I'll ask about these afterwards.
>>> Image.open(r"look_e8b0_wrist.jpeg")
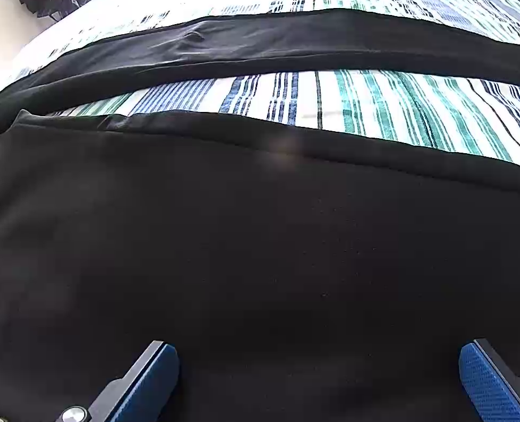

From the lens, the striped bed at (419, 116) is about 7.1 inches away.
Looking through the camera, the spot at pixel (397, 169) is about 5.7 inches away.
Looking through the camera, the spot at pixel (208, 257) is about 4.9 inches away.
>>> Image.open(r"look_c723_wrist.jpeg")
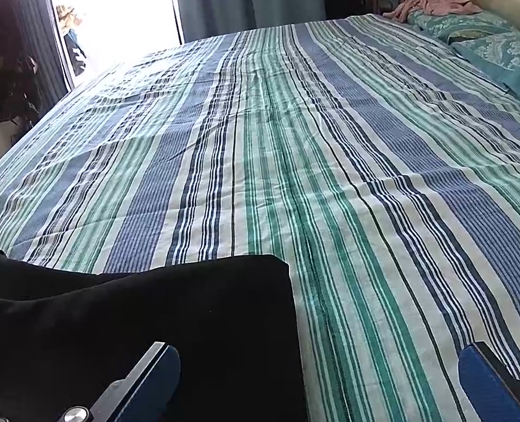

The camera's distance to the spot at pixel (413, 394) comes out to 6.0 inches.
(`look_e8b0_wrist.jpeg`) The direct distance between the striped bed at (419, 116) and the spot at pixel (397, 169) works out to 2.5 inches.
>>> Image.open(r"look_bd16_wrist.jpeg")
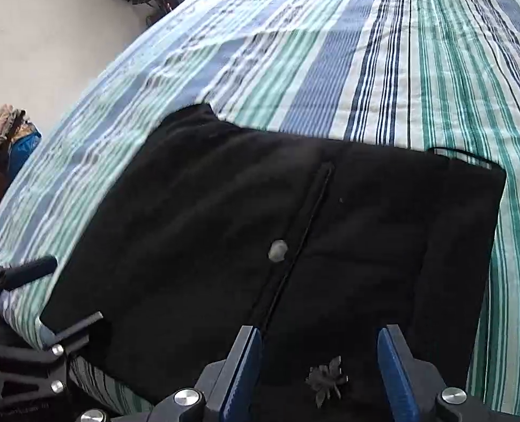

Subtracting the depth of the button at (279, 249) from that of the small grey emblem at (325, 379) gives -1.8 inches.
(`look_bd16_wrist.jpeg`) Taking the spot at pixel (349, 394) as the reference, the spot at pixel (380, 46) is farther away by 9.7 inches.
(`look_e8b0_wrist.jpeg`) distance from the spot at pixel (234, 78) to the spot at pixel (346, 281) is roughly 7.2 inches
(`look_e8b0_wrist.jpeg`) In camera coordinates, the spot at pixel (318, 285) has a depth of 4.4 inches.
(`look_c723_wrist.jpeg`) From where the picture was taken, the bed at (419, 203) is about 11.1 inches away.
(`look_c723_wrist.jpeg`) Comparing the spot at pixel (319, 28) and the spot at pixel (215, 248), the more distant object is the spot at pixel (319, 28).
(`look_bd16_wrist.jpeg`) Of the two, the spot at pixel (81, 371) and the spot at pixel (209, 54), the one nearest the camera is the spot at pixel (81, 371).
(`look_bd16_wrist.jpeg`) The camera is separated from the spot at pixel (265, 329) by 6.3 inches.
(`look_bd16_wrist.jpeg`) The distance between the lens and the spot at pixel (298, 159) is 9.0 inches.
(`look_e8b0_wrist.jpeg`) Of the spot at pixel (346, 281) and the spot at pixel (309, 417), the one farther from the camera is the spot at pixel (346, 281).
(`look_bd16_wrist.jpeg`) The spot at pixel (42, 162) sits 20.3 inches from the camera.
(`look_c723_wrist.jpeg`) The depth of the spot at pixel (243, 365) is 7.1 inches.
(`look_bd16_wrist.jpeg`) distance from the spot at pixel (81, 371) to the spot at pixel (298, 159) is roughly 8.6 inches
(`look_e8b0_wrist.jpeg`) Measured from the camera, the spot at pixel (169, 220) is 5.4 inches away.
